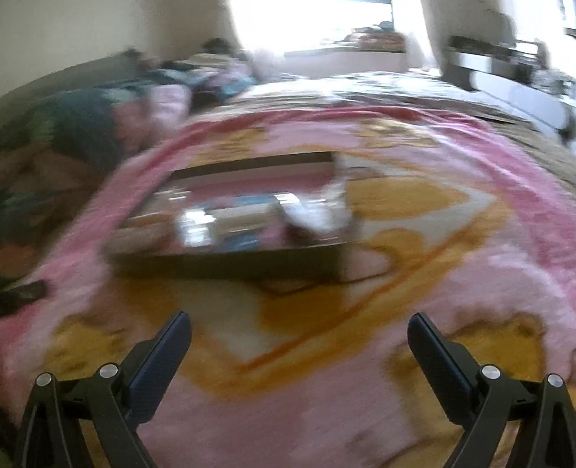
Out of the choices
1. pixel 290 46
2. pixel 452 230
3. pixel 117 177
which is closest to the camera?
pixel 452 230

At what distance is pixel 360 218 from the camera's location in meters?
0.302

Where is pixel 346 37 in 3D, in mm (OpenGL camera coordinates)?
(598, 2131, -2263)

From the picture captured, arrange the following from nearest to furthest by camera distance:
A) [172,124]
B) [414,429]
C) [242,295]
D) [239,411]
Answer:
1. [414,429]
2. [239,411]
3. [242,295]
4. [172,124]

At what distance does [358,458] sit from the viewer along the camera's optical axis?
4.43 inches

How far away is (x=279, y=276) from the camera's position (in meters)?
0.240

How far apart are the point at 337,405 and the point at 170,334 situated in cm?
11.6

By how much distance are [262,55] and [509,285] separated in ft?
9.226

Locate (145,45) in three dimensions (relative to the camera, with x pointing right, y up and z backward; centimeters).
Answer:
(-136.7, 178.6, -179.2)

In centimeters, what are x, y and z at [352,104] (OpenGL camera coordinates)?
(18.6, 38.2, -70.5)

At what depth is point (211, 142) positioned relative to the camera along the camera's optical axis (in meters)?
0.645

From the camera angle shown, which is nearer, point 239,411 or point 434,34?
point 239,411

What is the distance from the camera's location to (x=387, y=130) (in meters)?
0.536

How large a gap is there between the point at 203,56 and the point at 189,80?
1121 millimetres

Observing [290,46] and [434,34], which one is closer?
[434,34]

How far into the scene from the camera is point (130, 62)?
1508 millimetres

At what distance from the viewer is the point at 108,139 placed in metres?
0.521

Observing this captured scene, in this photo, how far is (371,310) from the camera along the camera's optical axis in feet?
0.662

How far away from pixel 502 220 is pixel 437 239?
0.110 meters

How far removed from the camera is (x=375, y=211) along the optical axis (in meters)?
0.305

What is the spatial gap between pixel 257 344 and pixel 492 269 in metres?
0.230

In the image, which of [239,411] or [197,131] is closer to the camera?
[239,411]

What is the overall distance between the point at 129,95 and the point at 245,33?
224.6 centimetres
